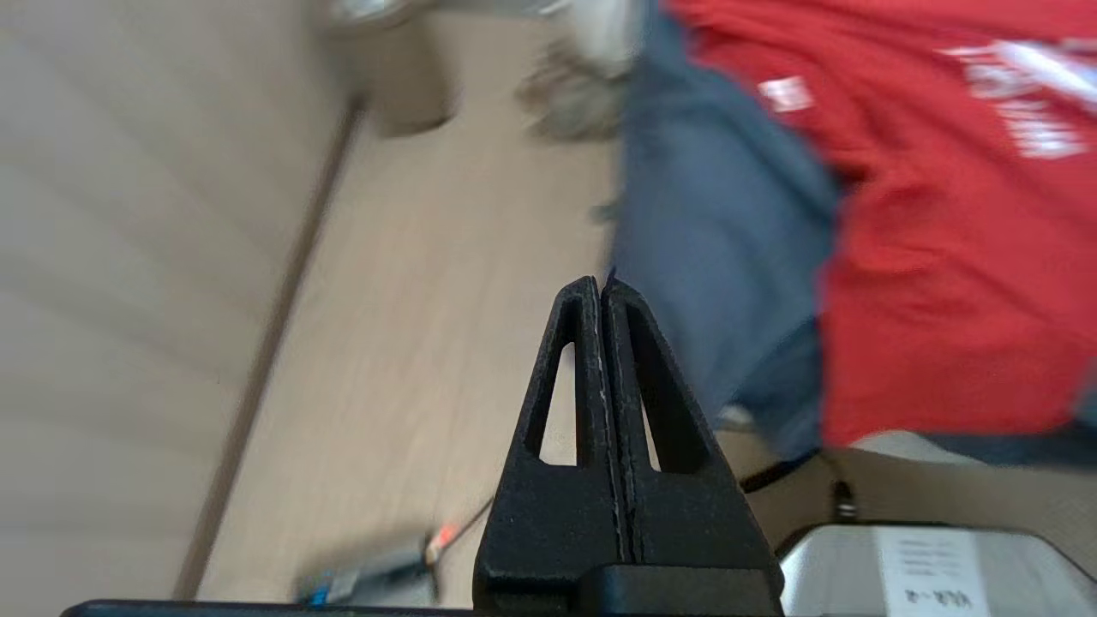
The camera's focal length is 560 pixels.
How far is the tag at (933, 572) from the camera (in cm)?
58.8
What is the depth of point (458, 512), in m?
0.98
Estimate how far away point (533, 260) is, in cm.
115.8
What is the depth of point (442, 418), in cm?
105.2
